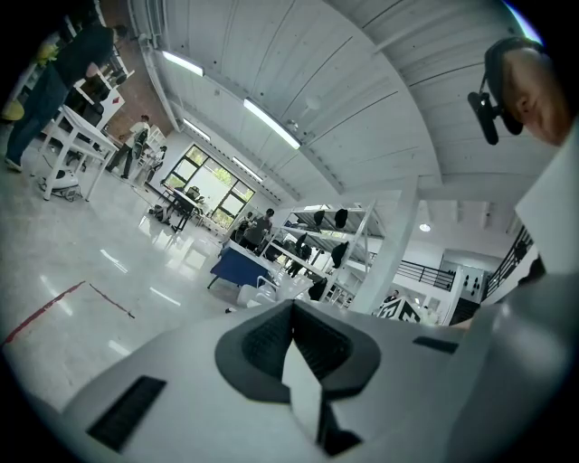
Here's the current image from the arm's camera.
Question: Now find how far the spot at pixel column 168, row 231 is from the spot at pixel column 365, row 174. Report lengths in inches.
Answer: 155.4 in

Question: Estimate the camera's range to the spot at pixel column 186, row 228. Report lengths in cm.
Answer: Close to 321.1 cm.

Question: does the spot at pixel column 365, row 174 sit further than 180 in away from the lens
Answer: no

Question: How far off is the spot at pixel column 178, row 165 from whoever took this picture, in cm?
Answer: It's 399.7 cm away.

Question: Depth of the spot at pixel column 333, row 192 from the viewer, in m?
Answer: Its depth is about 3.165 m.

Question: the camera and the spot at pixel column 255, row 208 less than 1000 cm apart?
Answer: yes

